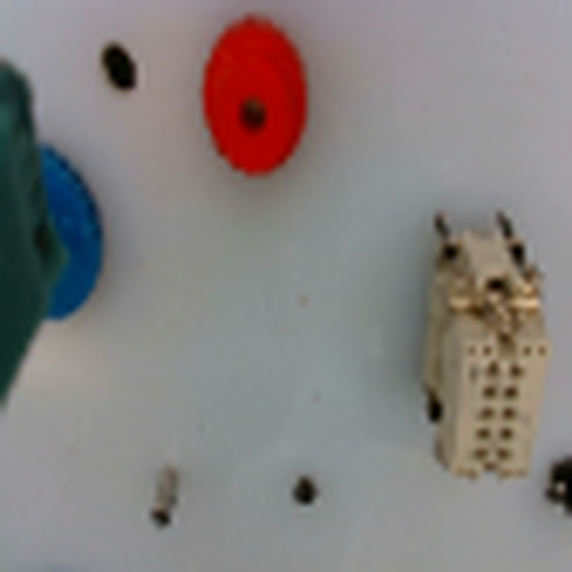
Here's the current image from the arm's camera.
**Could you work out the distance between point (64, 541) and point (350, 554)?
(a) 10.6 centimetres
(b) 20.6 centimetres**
(b)

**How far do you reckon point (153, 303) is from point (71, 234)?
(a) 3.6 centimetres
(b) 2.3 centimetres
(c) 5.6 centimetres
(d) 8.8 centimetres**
(c)

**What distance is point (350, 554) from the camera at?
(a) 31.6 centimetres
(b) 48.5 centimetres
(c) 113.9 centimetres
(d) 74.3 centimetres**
(a)

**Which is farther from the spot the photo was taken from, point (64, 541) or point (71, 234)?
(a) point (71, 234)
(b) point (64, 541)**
(b)

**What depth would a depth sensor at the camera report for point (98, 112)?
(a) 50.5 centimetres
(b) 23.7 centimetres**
(b)

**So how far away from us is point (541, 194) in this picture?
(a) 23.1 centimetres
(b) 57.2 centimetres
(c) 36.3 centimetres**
(a)

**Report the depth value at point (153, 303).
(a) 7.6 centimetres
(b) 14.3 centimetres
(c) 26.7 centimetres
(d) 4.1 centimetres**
(c)

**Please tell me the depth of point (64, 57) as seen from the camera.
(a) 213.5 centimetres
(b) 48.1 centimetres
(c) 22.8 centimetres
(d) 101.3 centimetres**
(c)

